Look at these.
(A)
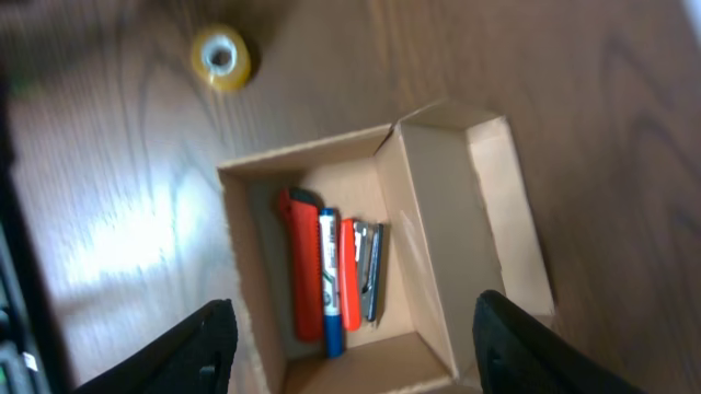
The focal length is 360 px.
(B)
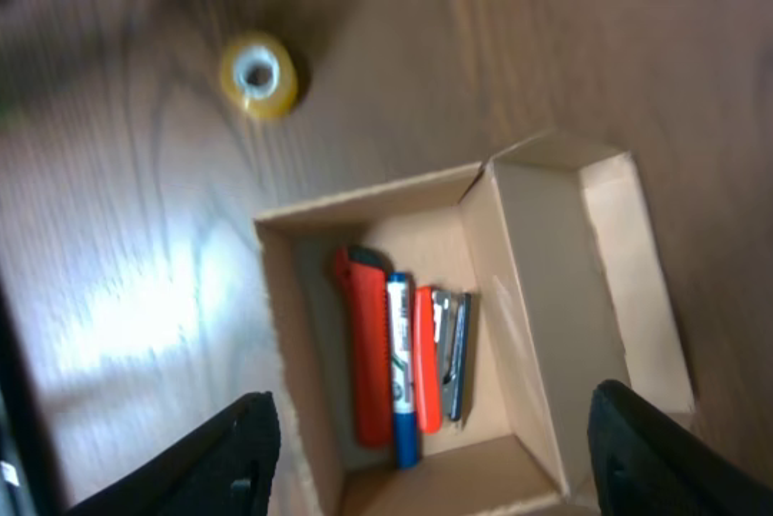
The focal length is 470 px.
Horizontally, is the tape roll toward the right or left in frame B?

left

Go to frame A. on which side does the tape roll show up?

left

